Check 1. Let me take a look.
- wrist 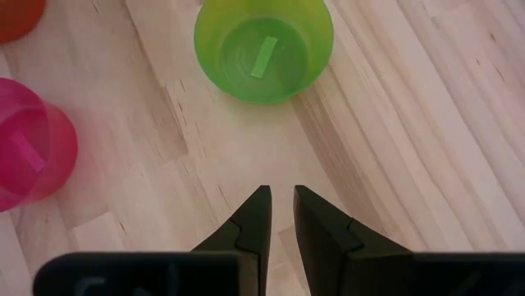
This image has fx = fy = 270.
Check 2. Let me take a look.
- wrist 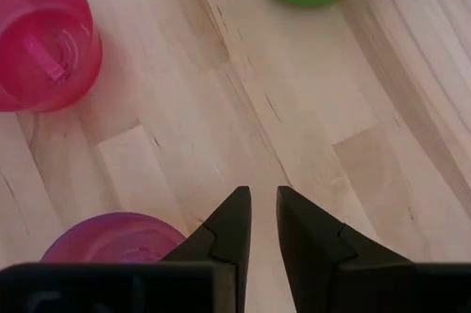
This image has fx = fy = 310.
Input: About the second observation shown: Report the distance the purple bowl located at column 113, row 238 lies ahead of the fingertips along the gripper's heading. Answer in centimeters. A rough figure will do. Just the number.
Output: 10
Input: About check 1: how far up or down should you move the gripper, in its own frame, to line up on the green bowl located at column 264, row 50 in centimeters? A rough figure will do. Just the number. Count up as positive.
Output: 6
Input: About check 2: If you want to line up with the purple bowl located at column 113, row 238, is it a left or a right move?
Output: left
